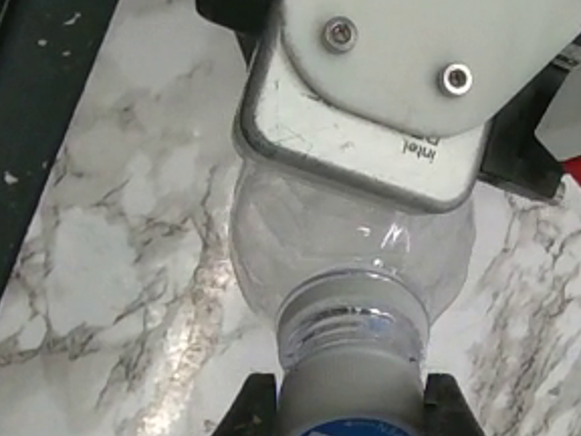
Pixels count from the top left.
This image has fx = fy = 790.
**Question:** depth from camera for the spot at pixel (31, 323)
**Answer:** Its depth is about 36cm.

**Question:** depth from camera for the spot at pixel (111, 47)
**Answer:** Its depth is about 34cm.

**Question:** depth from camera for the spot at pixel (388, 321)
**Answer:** Its depth is about 15cm.

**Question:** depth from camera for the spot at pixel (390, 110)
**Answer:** Its depth is about 13cm.

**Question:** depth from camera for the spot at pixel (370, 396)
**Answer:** Its depth is about 13cm.

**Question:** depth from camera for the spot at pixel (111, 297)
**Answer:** Its depth is about 36cm.

